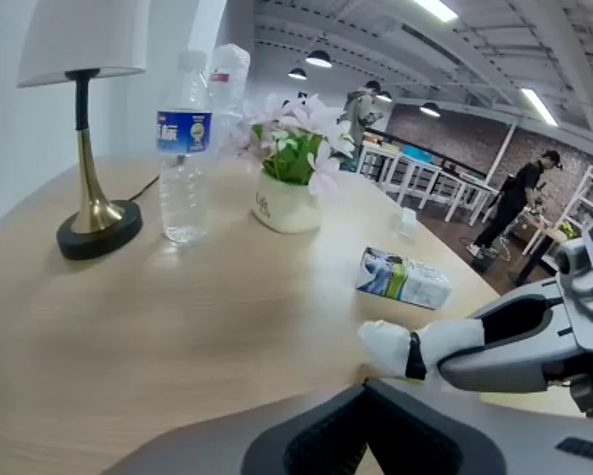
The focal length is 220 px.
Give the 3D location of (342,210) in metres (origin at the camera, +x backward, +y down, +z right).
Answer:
(-0.482, -0.061, 0.099)

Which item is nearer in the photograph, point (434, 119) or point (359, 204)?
point (359, 204)

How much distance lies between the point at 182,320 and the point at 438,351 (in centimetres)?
22.4

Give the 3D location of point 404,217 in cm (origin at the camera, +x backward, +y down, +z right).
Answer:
(-43.0, -4.8, 22.7)

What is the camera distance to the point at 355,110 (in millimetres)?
2441

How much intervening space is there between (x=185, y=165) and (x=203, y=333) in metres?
0.189

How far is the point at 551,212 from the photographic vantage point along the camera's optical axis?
231.7 centimetres

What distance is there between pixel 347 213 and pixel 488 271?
2437 millimetres

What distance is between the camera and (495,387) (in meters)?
0.078

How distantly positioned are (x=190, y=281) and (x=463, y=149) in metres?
6.360

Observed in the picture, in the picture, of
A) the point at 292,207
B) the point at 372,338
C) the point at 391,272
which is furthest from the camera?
the point at 292,207

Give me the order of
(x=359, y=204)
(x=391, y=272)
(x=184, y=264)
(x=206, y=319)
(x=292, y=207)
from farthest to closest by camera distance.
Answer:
(x=359, y=204)
(x=292, y=207)
(x=184, y=264)
(x=391, y=272)
(x=206, y=319)

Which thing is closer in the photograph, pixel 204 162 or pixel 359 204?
pixel 204 162

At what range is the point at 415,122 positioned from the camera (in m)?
5.430

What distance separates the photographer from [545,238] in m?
1.420

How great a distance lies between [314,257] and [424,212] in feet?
11.381

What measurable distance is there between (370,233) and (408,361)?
29.7 cm

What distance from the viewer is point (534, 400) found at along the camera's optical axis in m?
0.105

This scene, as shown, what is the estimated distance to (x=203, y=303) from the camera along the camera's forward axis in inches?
8.62

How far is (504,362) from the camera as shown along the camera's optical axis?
7.5 cm

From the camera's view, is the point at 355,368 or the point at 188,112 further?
the point at 188,112

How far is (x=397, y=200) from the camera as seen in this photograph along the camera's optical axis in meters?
3.180

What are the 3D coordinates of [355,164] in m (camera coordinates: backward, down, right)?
(-2.746, -0.969, 0.720)
